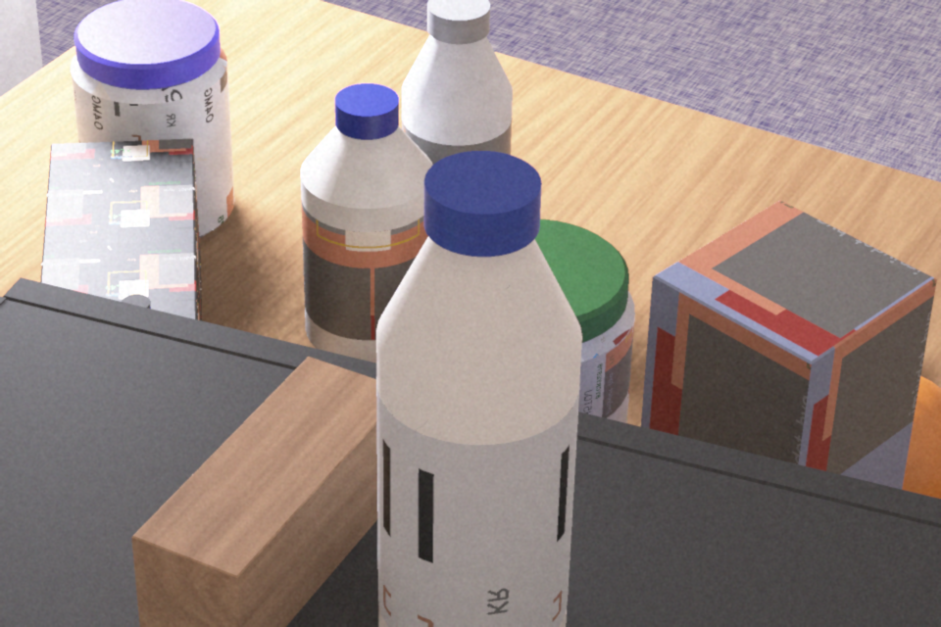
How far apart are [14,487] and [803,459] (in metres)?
0.289

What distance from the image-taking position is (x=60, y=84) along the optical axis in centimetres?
133.1

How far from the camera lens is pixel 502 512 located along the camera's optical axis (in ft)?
2.017

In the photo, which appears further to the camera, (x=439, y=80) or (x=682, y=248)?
(x=682, y=248)

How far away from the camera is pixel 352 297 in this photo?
1.096 m

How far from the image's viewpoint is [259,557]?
64.8 cm

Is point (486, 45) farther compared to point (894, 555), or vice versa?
point (486, 45)

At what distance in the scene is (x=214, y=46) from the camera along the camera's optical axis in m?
1.154

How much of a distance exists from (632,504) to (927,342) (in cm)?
45.4

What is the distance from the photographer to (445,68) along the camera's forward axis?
3.605 feet

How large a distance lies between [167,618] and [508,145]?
0.510 m

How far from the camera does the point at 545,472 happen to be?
614 millimetres

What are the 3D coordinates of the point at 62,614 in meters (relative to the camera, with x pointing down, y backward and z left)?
(0.089, -0.681, 0.121)

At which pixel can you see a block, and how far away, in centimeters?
(266, 508), 66.2 centimeters

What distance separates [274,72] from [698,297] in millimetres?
558

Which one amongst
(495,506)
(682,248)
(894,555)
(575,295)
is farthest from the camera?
(682,248)

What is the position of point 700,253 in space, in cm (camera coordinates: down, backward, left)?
(-2.3, -86.6, -8.7)

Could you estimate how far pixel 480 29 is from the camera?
1093 mm
